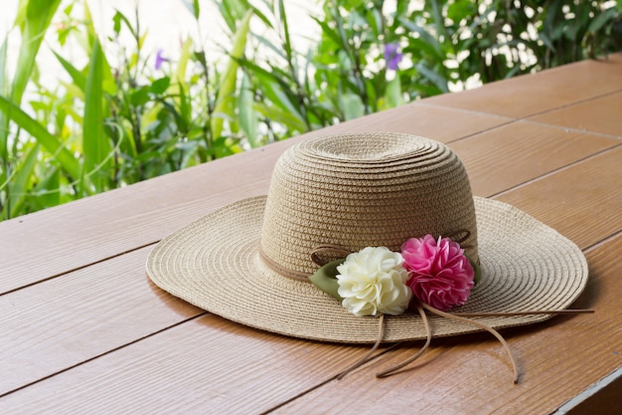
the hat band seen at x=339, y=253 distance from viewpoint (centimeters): 112
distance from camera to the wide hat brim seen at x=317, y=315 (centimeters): 111
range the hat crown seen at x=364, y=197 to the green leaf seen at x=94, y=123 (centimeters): 74
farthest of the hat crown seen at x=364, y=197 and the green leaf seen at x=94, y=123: green leaf
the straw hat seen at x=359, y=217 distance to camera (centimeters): 111
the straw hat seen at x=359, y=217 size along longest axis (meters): 0.37
